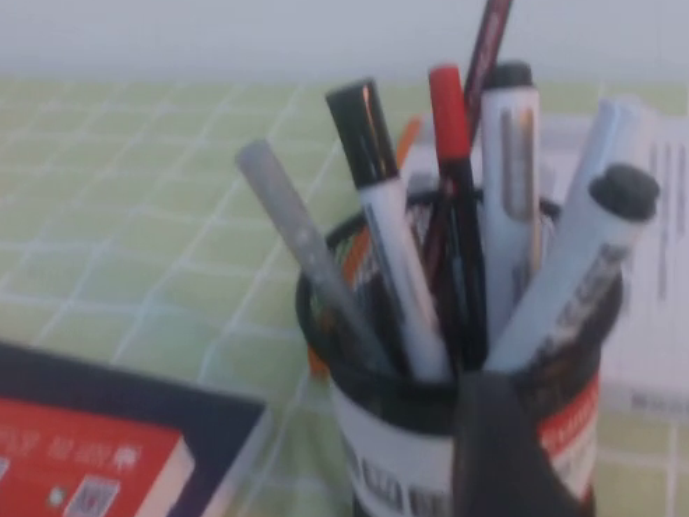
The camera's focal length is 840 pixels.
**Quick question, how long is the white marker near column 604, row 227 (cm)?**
6.1 cm.

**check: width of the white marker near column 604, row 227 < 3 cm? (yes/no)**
Yes.

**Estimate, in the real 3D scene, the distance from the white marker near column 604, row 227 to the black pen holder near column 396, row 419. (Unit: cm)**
7.8 cm.

